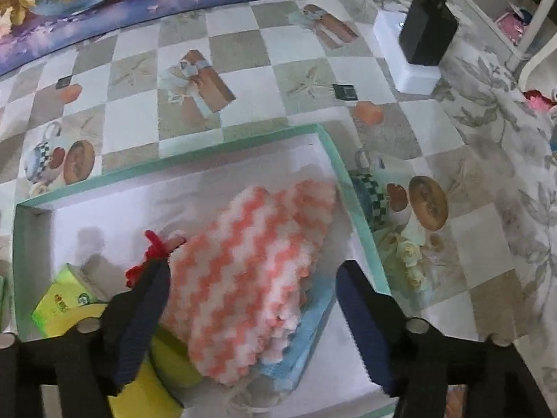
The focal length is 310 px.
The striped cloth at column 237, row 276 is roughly 3.1 in across.
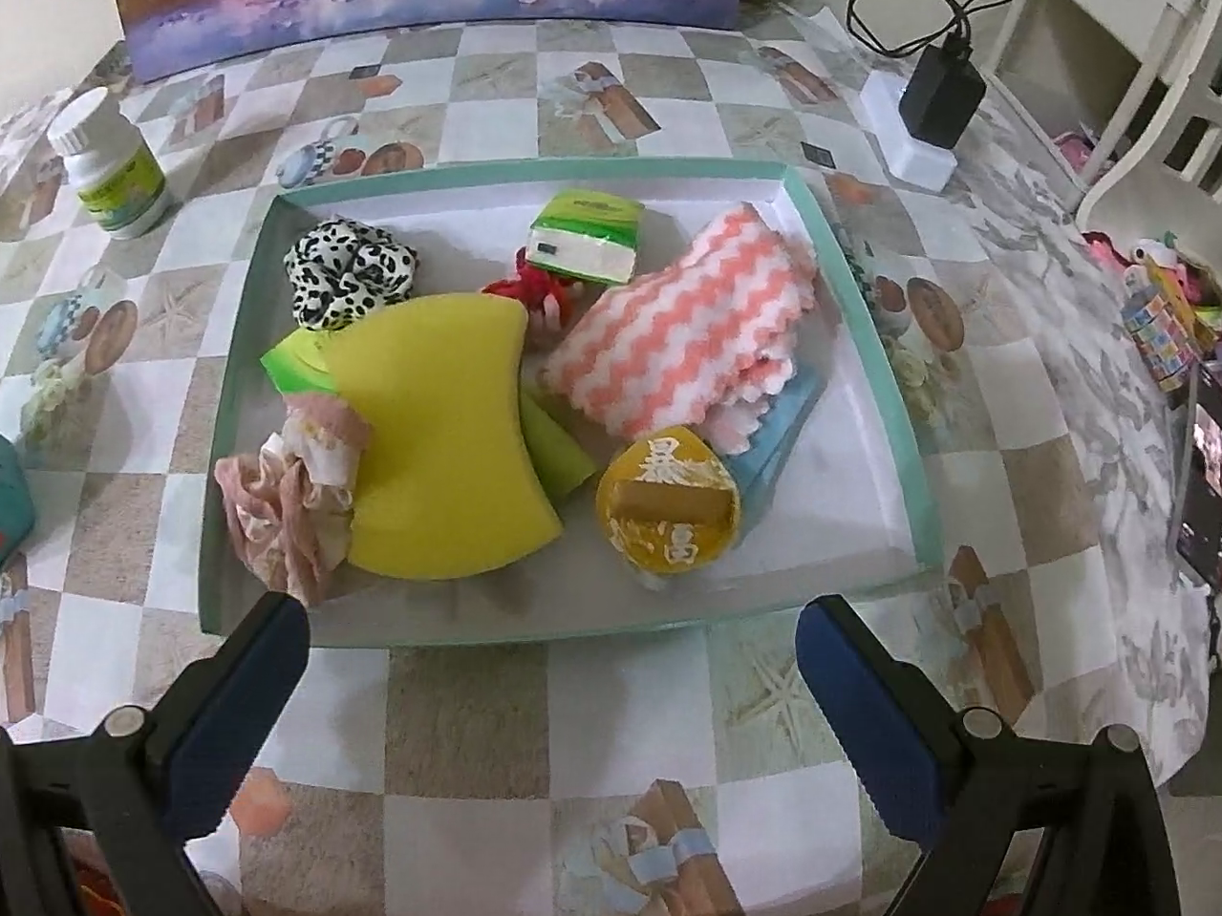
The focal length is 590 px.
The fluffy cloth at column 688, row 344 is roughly 2.9 in across.
